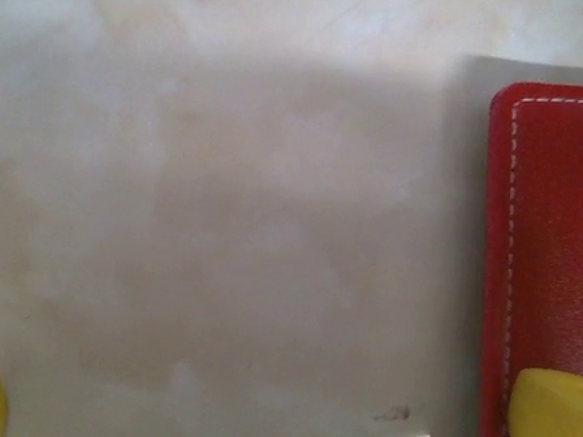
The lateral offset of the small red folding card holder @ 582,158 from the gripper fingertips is 6.2 cm right.
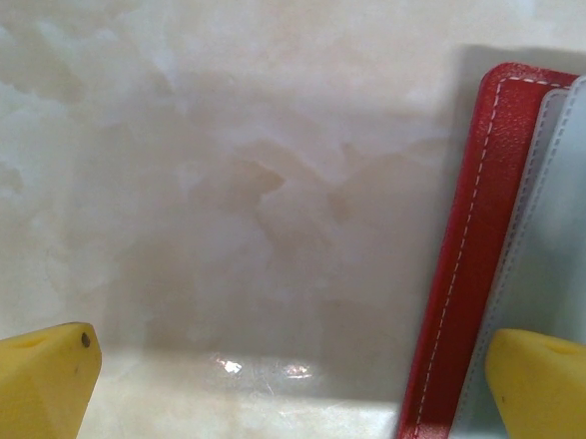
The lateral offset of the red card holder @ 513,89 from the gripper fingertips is 4.7 cm right.
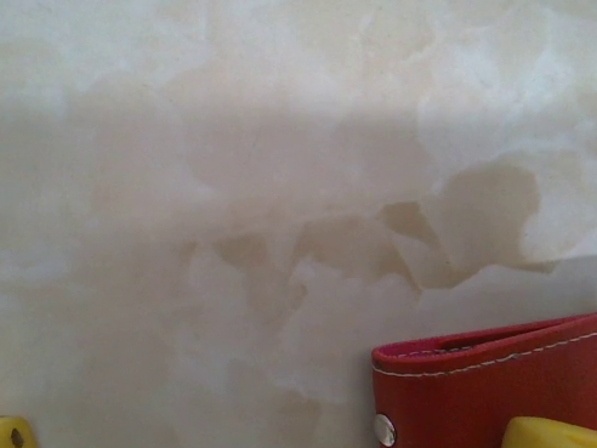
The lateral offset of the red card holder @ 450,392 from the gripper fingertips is 3.5 cm right.
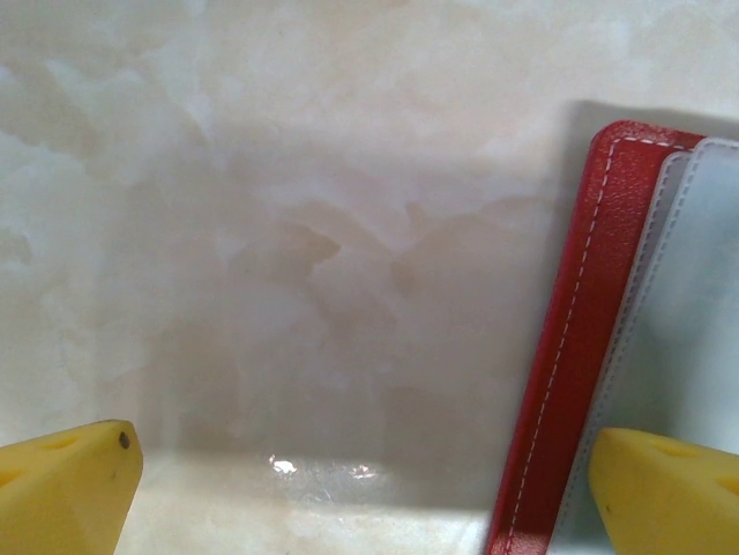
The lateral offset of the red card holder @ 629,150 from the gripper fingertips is 4.9 cm right.
